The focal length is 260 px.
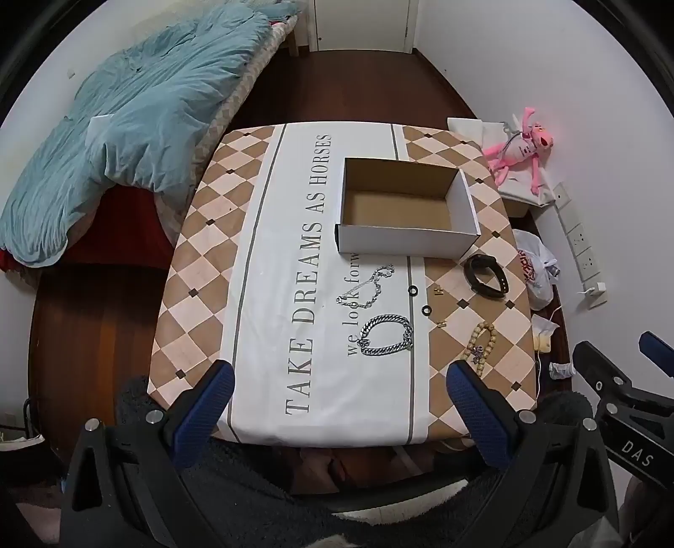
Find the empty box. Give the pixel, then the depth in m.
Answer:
(406, 242), 0.314 m

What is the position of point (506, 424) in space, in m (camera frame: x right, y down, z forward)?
(0.054, 0.044, 0.062)

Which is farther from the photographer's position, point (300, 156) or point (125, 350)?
point (125, 350)

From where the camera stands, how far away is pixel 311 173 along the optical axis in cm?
40.9

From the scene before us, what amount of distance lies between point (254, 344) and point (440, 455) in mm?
472

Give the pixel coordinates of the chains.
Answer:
[385, 333]

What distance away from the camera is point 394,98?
4.041ft

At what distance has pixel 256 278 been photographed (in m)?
0.342

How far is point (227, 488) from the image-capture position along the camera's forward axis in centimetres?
21.9

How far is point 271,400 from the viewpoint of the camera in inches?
11.22

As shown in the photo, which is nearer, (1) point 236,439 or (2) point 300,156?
(1) point 236,439

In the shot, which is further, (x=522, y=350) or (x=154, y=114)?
(x=154, y=114)

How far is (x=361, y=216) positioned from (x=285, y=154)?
0.668 feet

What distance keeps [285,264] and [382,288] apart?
0.135 m

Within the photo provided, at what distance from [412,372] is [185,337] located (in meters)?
0.306

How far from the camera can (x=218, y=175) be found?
417 millimetres

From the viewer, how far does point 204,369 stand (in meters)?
0.297

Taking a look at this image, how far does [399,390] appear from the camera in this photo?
0.288 meters

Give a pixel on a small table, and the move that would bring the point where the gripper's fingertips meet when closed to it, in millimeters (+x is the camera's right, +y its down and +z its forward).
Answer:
(245, 259), offset (-133, -74, 223)

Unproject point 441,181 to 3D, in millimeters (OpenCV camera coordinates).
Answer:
(157, -161, 353)
